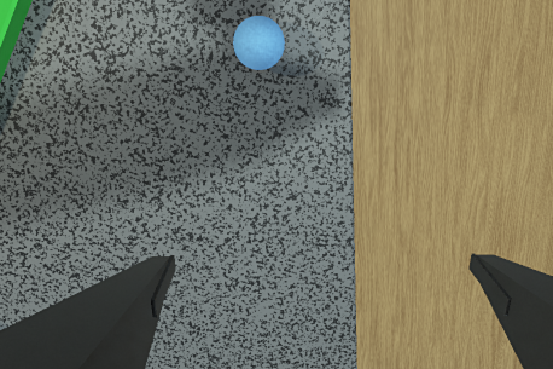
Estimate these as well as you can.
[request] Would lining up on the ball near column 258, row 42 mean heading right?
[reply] no
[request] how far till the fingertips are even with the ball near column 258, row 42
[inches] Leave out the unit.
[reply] 11.5
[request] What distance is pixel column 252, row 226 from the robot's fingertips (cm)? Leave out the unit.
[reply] 36.1
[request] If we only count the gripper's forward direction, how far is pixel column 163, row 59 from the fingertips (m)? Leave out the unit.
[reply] 0.333
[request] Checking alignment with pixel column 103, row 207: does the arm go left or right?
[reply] left
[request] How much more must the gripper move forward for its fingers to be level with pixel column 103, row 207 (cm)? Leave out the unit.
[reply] 32.7
